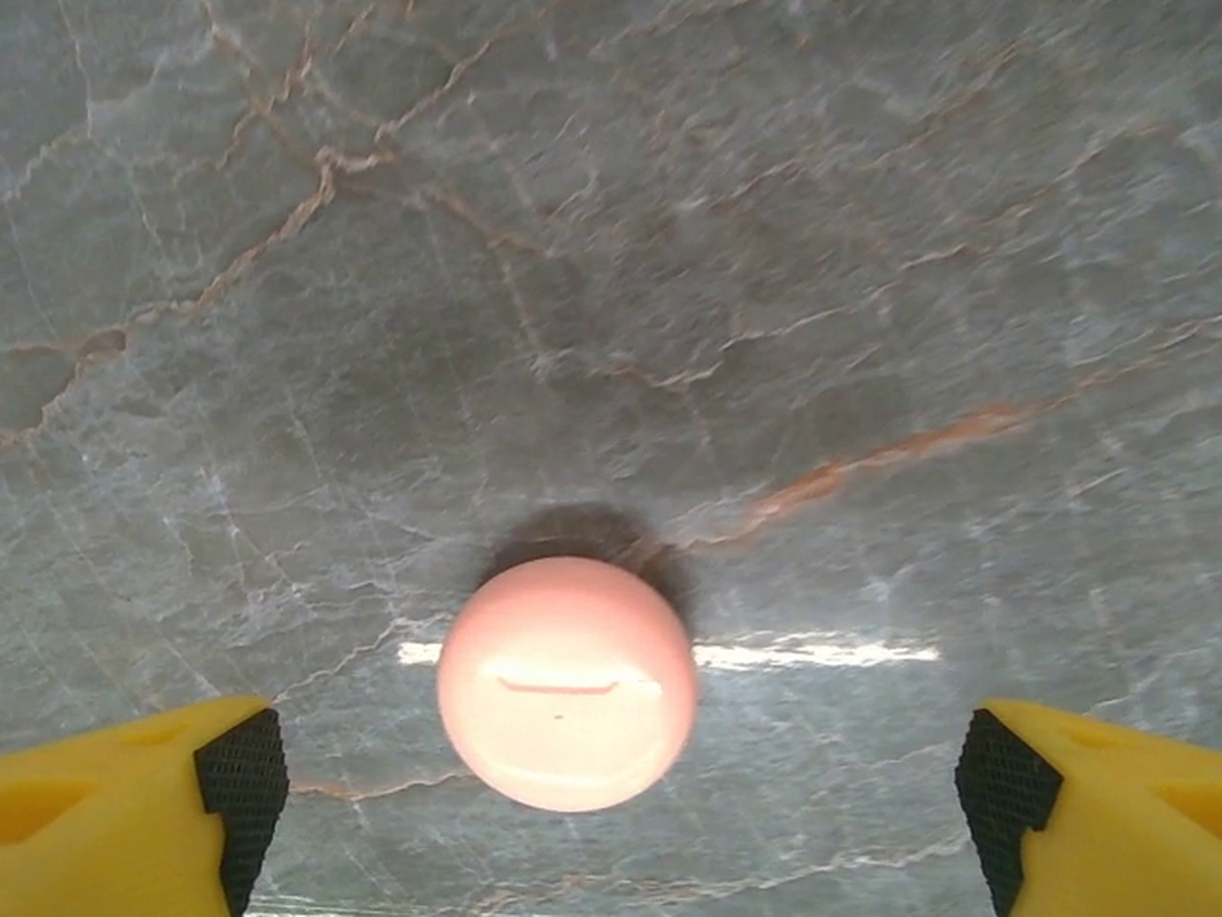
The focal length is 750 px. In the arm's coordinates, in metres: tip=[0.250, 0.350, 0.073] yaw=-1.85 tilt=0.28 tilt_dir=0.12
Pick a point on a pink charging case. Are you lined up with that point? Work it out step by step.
Pink charging case: at (568, 682)
Spot straight below the gripper: (646, 602)
Offset right in the picture ≈ -0.013 m
Offset up in the picture ≈ -0.013 m
Picture right, in the arm's axes = (cos(yaw), sin(yaw)) = (cos(-1.85), sin(-1.85)) = (-0.276, -0.961)
Picture up, in the arm's axes = (-sin(yaw), cos(yaw)) = (0.961, -0.276)
Move = offset right · picture right + offset up · picture up = -0.013 · (-0.276, -0.961) + (-0.013) · (0.961, -0.276) = (-0.009, 0.016) m
Target = tip + move = (0.250, 0.350) + (-0.009, 0.016) = (0.241, 0.366) m
Distance to move = √((-0.009)² + 0.016²) = 0.018 m
Lined up (within 0.02 m)? 0.018 < 0.02, so yes
